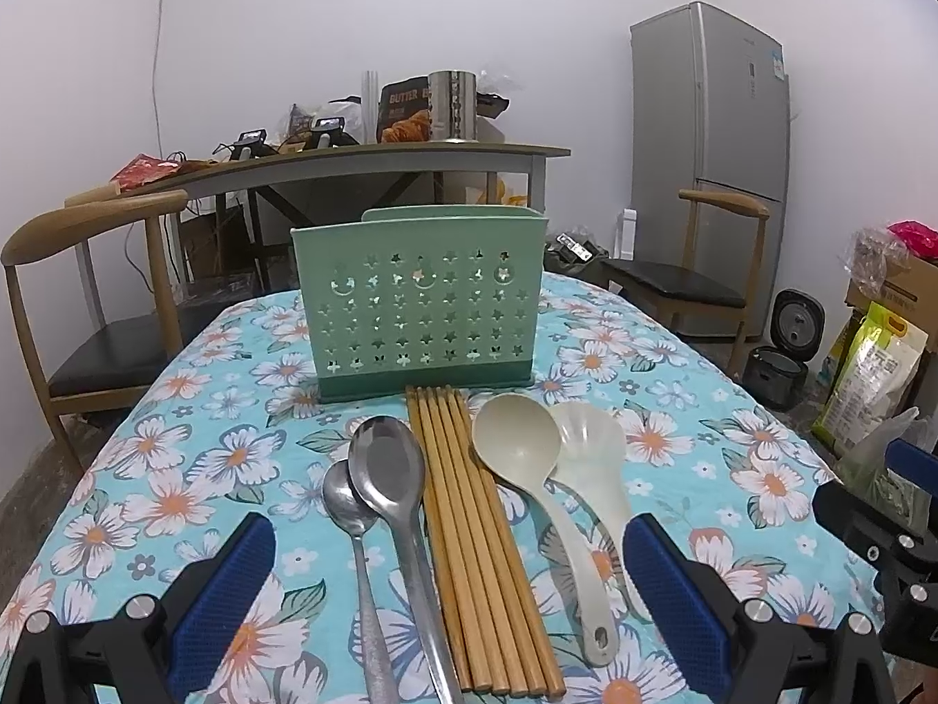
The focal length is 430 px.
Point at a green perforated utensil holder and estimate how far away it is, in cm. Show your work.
Position in the image: (407, 300)
Endpoints: (306, 312), (538, 291)
Span in pixels = √((538 - 306)² + (312 - 291)²) = 233 px
Real span ≈ 17.0 cm
Depth = focal length × real span / span in pixels = 430 × 17.0 / 233 = 31.4 cm
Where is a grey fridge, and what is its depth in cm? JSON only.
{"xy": [710, 82], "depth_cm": 110.9}
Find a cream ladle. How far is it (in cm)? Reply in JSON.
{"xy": [518, 441], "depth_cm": 24.8}
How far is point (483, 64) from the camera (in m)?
1.38
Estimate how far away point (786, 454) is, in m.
0.23
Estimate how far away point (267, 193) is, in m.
1.53
